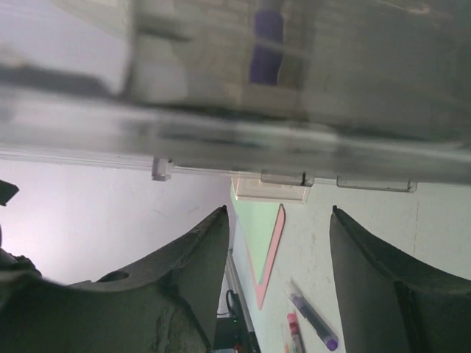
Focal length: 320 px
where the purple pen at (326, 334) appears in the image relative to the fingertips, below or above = below
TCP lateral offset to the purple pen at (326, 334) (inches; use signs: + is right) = +1.8
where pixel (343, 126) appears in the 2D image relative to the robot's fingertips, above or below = above
